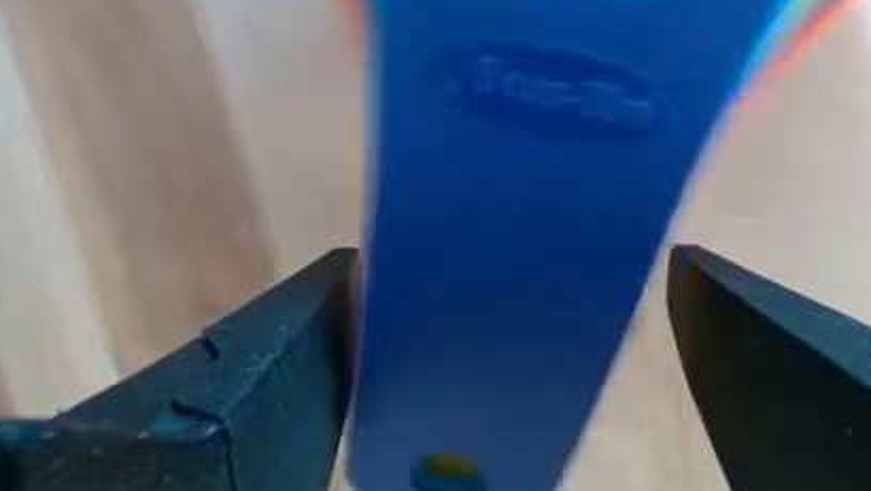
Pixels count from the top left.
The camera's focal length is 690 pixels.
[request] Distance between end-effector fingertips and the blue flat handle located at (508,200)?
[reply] 31 mm
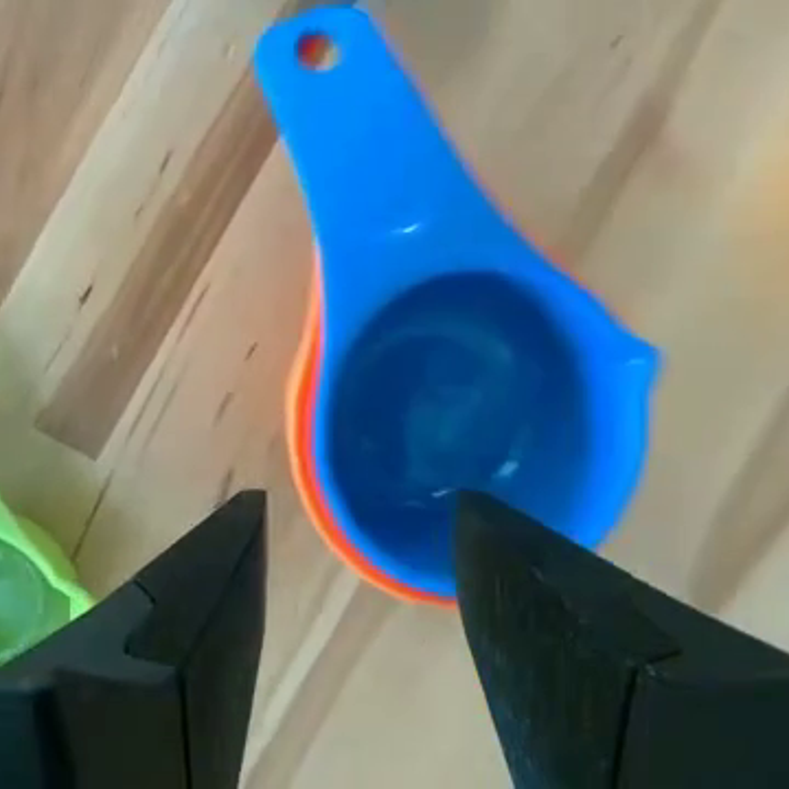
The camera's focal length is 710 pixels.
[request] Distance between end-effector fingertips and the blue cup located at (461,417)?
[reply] 90 mm
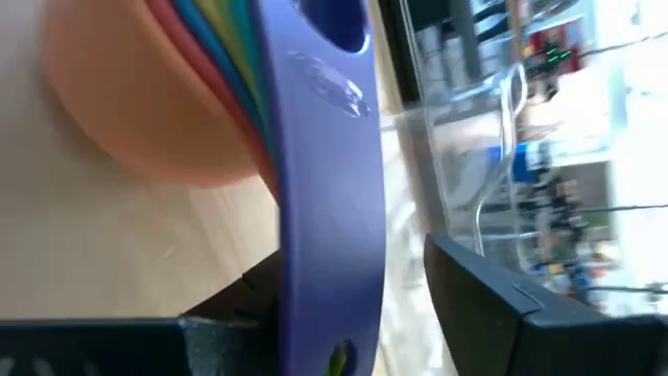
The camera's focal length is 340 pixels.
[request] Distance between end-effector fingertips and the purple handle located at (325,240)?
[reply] 50 mm
